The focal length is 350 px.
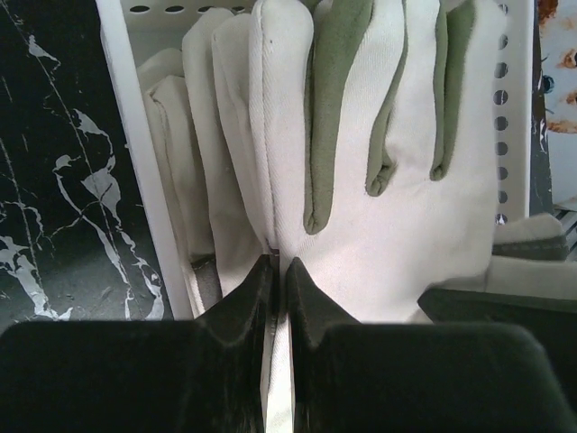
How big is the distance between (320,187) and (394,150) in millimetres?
44

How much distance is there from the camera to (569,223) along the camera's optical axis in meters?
0.454

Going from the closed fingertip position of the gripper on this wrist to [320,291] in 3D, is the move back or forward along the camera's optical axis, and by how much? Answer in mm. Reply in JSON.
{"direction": "back", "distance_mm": 47}

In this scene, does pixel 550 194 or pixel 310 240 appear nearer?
pixel 310 240

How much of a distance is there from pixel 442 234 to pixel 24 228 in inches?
7.87

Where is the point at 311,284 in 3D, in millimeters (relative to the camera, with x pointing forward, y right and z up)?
(109, 9, -20)

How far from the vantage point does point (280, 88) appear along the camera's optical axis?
11.7 cm

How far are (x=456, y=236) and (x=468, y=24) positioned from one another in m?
0.102

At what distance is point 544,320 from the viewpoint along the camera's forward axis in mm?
151

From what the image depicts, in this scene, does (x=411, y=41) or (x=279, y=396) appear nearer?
(x=411, y=41)

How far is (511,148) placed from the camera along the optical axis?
200mm

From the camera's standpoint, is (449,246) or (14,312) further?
(449,246)

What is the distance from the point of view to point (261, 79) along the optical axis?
0.111 m

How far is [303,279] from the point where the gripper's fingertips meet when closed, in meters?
0.037

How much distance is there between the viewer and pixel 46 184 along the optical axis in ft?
0.507

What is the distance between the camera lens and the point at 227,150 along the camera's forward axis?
0.137 metres

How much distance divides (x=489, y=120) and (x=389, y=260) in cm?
8.6

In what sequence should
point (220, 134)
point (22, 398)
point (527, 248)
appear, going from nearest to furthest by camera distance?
point (22, 398) → point (220, 134) → point (527, 248)

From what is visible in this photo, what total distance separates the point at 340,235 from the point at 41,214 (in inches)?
5.27

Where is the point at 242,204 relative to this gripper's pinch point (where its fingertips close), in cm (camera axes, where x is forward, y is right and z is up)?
(-0.3, -1.6, 2.5)

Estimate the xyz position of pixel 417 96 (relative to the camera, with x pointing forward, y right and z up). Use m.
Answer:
(0.153, 0.059, 0.054)

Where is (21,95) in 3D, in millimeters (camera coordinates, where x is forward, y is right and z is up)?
(146, -109, 52)

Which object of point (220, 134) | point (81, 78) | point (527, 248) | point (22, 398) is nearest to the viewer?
point (22, 398)

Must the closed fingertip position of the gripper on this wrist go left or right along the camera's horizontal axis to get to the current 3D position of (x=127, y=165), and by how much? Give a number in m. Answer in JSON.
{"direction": "left", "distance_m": 0.074}

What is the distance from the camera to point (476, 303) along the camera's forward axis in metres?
0.175

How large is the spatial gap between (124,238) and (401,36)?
0.503 ft

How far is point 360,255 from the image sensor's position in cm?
17.2
